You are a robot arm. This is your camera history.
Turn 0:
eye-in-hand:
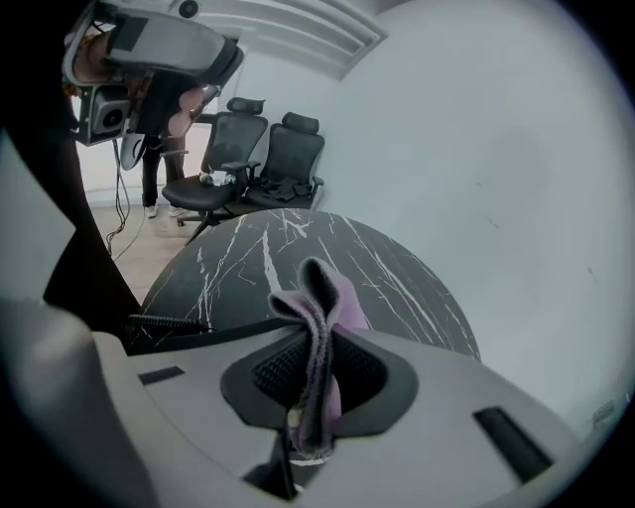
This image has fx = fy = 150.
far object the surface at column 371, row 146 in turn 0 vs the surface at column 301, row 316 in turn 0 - the surface at column 371, row 146 in turn 0
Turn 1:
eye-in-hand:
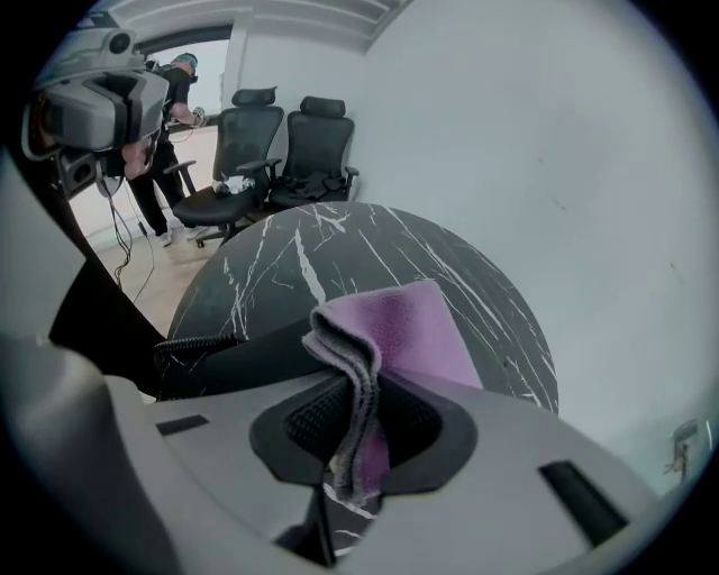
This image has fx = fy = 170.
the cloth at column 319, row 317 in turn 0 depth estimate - 9.8 cm
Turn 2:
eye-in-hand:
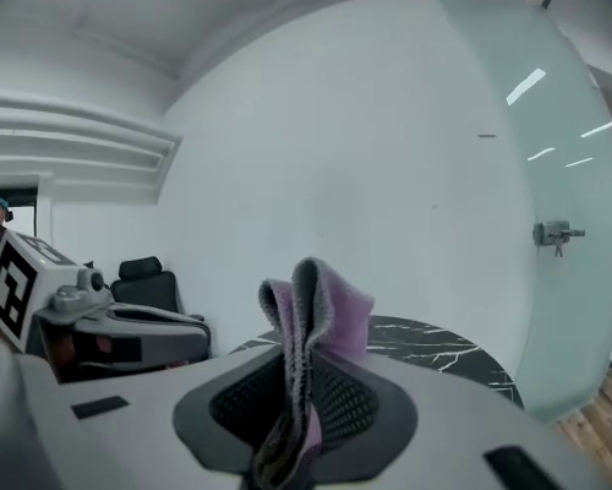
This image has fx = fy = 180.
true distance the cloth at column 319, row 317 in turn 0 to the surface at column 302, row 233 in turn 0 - 31.7 cm
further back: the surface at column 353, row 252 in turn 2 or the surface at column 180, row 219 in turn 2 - the surface at column 180, row 219 in turn 2
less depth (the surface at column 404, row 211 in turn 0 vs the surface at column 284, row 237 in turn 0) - the surface at column 284, row 237 in turn 0
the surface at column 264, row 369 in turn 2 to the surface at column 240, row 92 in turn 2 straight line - 147.2 cm
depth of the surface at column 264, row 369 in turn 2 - 7.9 cm
